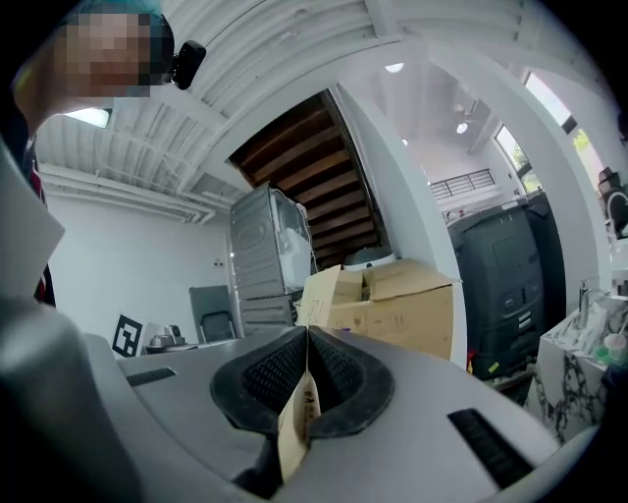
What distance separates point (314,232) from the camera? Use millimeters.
2266
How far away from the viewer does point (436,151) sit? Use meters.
4.179
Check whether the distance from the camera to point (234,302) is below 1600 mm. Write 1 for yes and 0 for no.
0
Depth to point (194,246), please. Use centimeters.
203.2
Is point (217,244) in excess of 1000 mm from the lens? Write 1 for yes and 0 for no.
1
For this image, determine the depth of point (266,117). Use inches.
40.6
